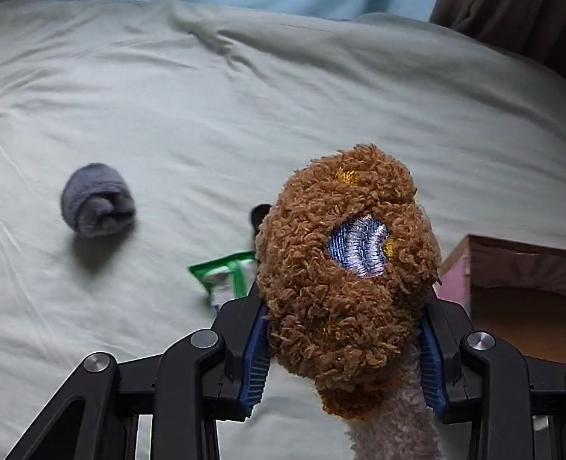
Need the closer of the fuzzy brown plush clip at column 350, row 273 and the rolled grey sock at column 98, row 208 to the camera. The fuzzy brown plush clip is closest.
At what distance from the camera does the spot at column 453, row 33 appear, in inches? The depth is 23.6in.
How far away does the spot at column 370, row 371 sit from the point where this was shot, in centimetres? The depth is 7.2cm.
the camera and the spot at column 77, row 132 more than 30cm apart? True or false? true
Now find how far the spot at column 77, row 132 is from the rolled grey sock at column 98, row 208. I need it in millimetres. I get 197mm.
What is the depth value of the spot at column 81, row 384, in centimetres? 6.5cm, roughly.
